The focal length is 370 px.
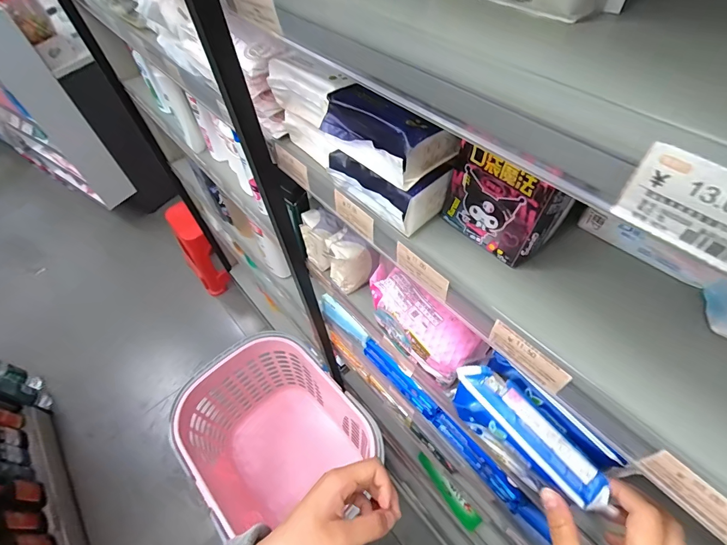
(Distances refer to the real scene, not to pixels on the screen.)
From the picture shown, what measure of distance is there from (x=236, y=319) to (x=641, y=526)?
59.19 inches

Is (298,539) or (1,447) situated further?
(1,447)

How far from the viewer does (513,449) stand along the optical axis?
31.8 cm

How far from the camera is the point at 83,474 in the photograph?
120.4 centimetres

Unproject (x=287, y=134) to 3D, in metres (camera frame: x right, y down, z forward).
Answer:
(-0.081, -0.148, 0.399)

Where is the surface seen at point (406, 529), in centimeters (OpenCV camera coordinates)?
(12.8, 76.0, 110.3)

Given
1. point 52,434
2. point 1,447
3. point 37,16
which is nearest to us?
point 1,447

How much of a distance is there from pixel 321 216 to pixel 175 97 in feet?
1.51

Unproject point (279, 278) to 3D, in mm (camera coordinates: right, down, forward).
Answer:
(-191, 13, 846)

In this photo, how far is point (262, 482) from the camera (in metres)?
0.85

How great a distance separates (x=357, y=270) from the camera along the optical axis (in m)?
0.47

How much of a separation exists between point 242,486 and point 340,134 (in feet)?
2.78

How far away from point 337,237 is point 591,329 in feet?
0.93

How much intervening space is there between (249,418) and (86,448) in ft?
2.49

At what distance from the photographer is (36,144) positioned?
59.41 inches

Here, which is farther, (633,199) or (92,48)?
(92,48)

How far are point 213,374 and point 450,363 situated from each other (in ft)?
1.85

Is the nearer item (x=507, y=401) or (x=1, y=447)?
(x=507, y=401)

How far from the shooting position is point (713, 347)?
0.27 metres

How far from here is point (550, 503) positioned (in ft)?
0.99

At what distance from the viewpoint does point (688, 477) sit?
0.649 feet

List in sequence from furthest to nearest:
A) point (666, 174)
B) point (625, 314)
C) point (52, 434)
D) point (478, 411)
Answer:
1. point (52, 434)
2. point (478, 411)
3. point (625, 314)
4. point (666, 174)

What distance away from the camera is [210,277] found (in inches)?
61.20
